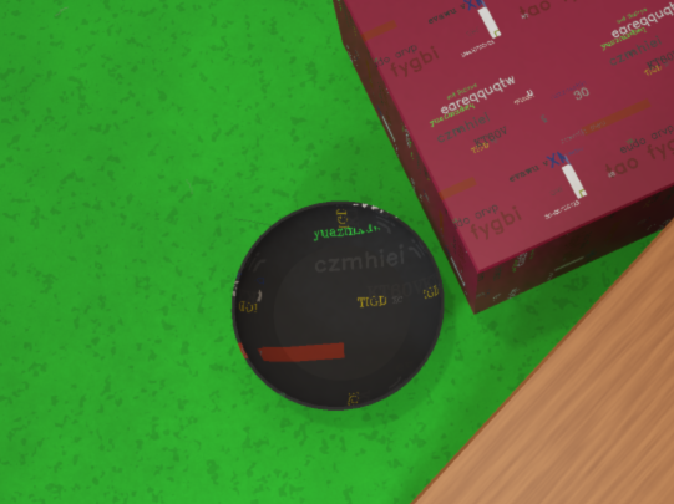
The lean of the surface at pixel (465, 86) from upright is 90 degrees.
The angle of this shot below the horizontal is 74 degrees.
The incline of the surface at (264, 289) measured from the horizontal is 40 degrees.
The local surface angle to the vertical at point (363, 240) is 54 degrees.
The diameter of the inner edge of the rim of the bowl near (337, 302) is 8.1 centimetres.
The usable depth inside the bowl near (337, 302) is 1.7 centimetres.
